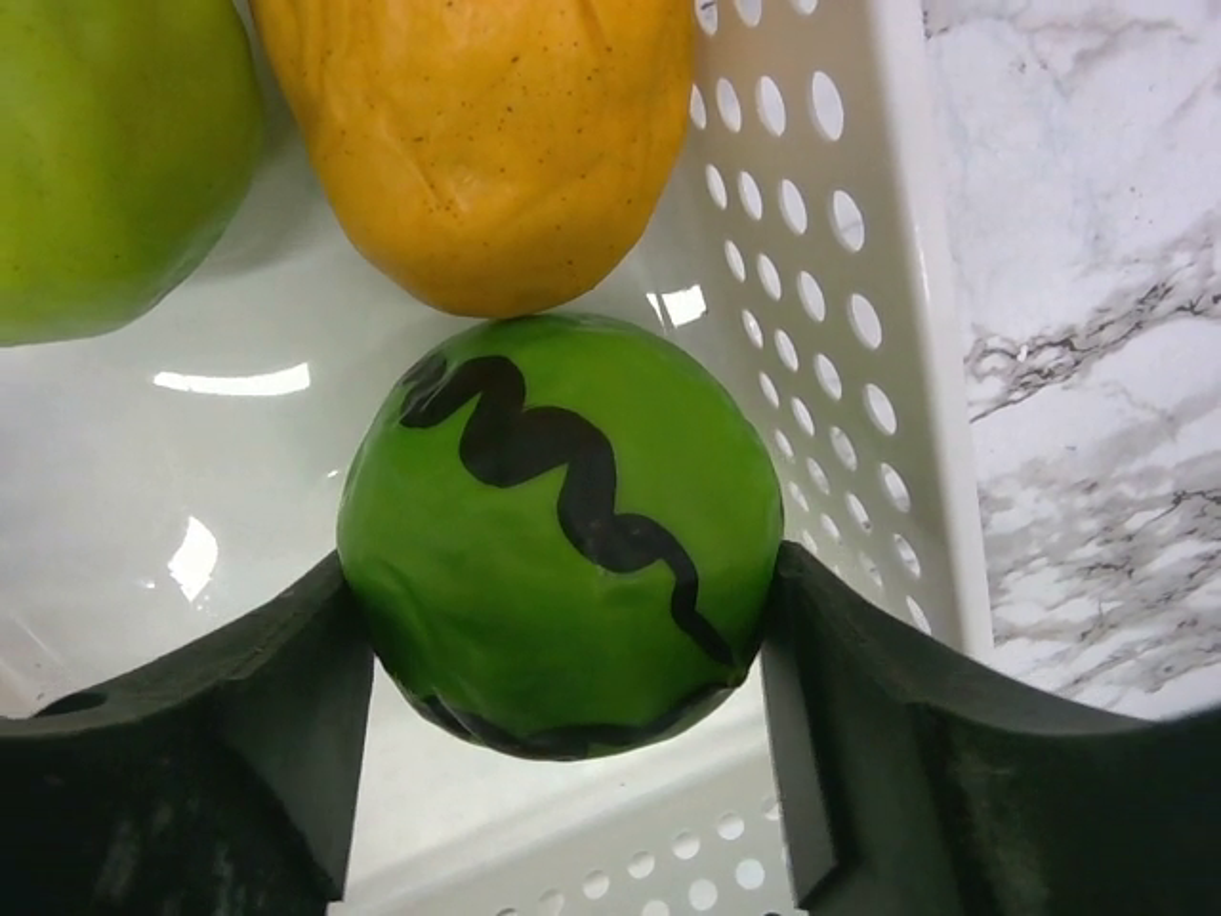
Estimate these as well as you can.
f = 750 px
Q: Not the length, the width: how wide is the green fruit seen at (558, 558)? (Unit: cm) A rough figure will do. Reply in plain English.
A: The green fruit seen at (558, 558) is approximately 7 centimeters in width.
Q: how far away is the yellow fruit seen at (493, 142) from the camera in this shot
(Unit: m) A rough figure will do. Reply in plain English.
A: The camera is separated from the yellow fruit seen at (493, 142) by 0.10 meters.
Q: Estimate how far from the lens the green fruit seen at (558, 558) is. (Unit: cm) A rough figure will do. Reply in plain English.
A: Relative to the camera, the green fruit seen at (558, 558) sits at a depth of 10 centimeters.
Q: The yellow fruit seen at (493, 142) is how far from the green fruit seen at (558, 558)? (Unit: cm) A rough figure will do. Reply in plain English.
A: The distance from the green fruit seen at (558, 558) to the yellow fruit seen at (493, 142) is 6 centimeters.
